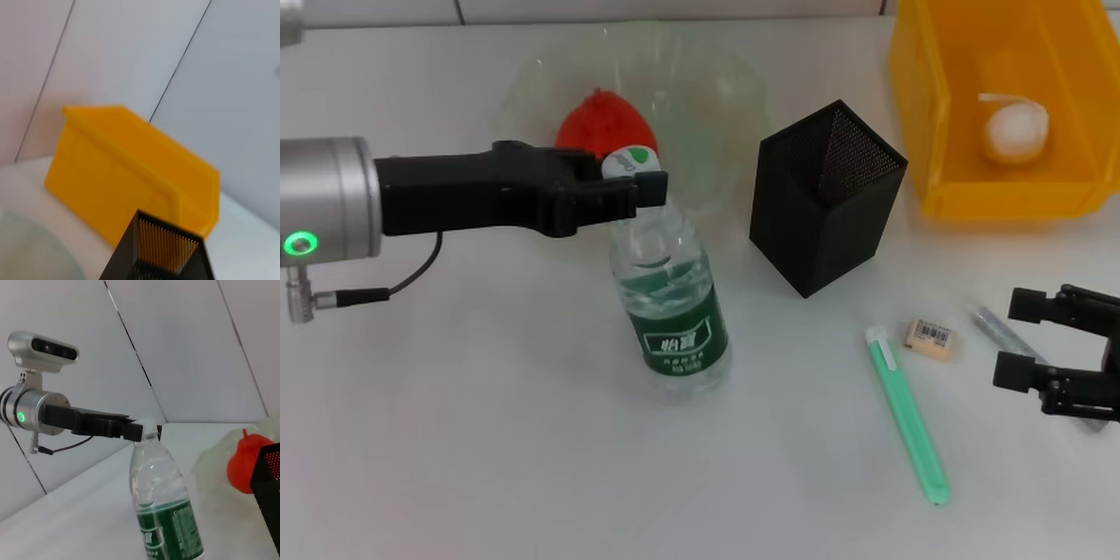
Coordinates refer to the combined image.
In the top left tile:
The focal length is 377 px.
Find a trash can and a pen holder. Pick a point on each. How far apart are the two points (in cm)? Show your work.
Trash can: pixel (128, 180), depth ≈ 43.3 cm
Pen holder: pixel (159, 267), depth ≈ 29.0 cm
Gap in the image plane ≈ 6.1 cm
Depth gap = 43.3 - 29.0 = 14.3 cm
Distance = √(gap in the image plane² + depth gap²) = √(6.1² + 14.3²) = 15.5 cm
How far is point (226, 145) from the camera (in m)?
0.812
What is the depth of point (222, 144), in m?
0.816
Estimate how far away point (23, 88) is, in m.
0.469
